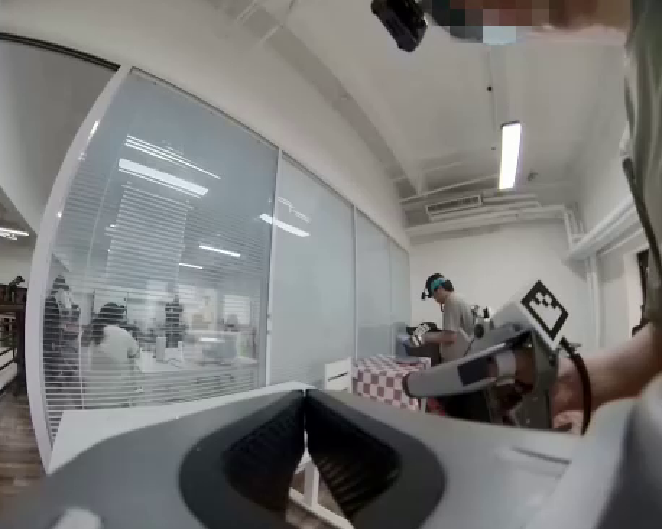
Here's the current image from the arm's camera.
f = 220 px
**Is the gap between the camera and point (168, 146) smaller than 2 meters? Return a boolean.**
true

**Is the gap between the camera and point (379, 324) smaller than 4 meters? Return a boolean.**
true

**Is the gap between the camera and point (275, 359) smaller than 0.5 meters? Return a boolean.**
false

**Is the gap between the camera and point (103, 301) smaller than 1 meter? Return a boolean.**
true

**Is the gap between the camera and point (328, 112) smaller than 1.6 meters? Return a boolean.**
false

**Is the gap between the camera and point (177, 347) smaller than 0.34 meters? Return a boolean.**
false

